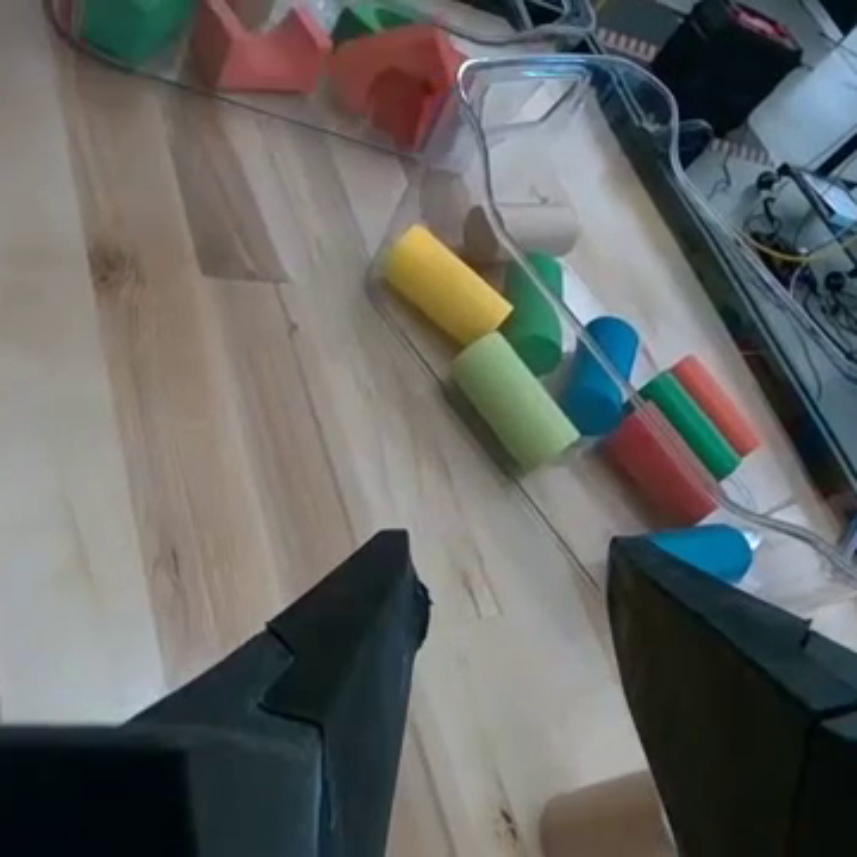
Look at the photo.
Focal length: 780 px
**If the plain light wooden cylinder @ (603, 820) were put where the blue block @ (591, 401) is and the blue block @ (591, 401) where the plain light wooden cylinder @ (603, 820) is, would the blue block @ (591, 401) be moving toward the camera?**
Yes.

**To make the plain light wooden cylinder @ (603, 820) bump the green block @ (127, 34) by a sideways shove, should the shove go rightward or leftward, as the camera sees it?**
Leftward.

**Suppose the right side of the image were blacked out. Would the plain light wooden cylinder @ (603, 820) be hidden?**
Yes.

**To put the green block @ (127, 34) on the opposite side of the blue block @ (591, 401) in the camera's view, should it be moved left or right?**
Right.

**Compared with panning right, does panning the camera left carry less or more chance of the blue block @ (591, 401) blocking the middle of the view?**
Less.

**Under the convention that brightness falls off with distance from the lens in a depth image, which object shows up more dimly, the blue block @ (591, 401) or the plain light wooden cylinder @ (603, 820)?**
The blue block.

